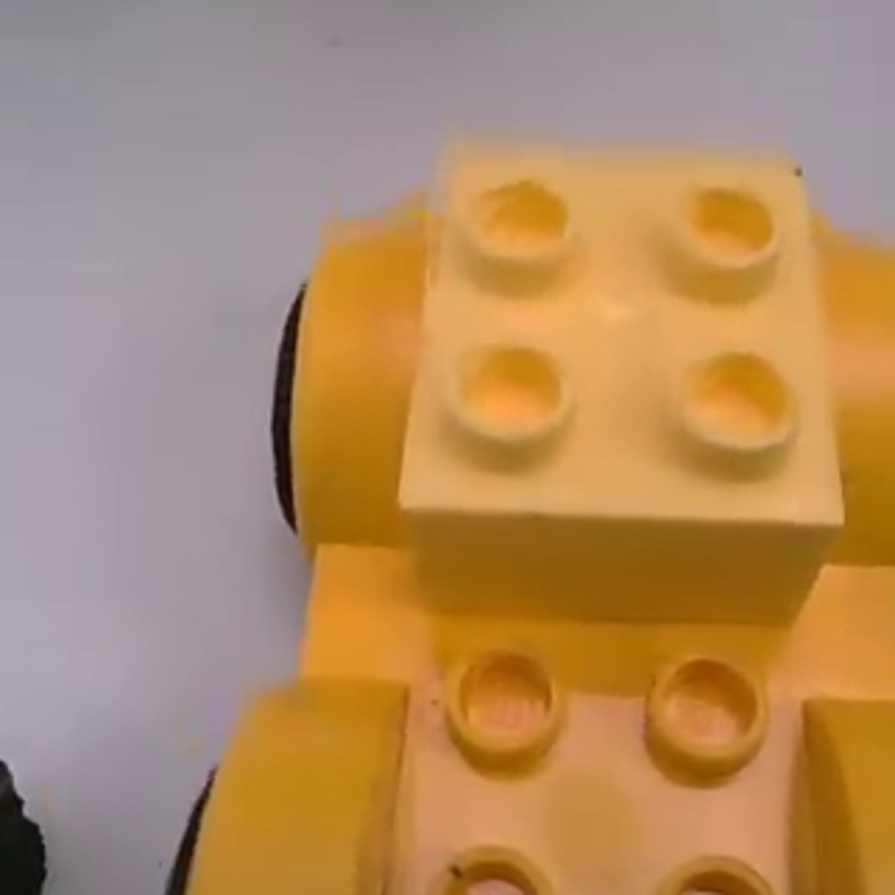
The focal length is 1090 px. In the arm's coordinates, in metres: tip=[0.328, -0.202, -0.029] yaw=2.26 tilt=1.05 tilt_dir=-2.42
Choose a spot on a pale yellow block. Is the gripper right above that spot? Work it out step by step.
Pale yellow block: at (620, 391)
Spot straight below the gripper: (548, 826)
Error right in the picture: about 0.008 m
Error up in the picture: about 0.025 m
Picture right, in the arm's axes = (cos(yaw), sin(yaw)) = (cos(2.26), sin(2.26)) = (-0.636, 0.772)
Picture up, in the arm's axes = (-sin(yaw), cos(yaw)) = (-0.772, -0.636)
Move = error right * picture right + error up * picture up = 0.008 * (-0.636, 0.772) + 0.025 * (-0.772, -0.636) = (-0.024, -0.010) m
Target = tip + move = (0.328, -0.202) + (-0.024, -0.010) = (0.304, -0.212) m
Distance to move = sqrt((-0.024)^2 + (-0.010)^2) = 0.026 m
Lined up (within 0.02 m)? 0.026 >= 0.02, so no
